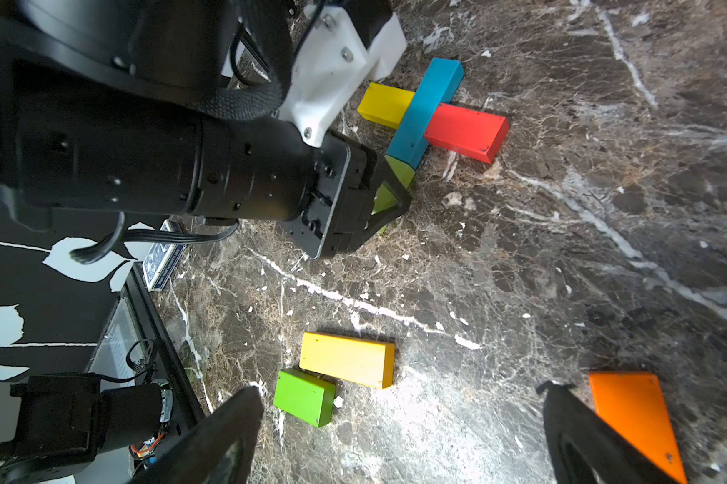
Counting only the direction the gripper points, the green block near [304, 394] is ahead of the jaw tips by 99mm.
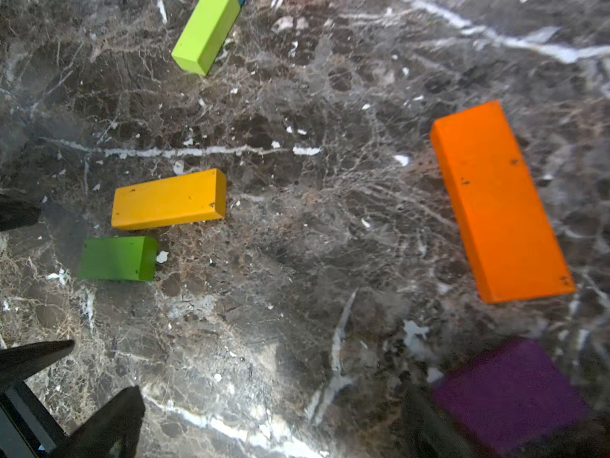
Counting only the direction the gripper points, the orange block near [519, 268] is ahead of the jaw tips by 39mm.
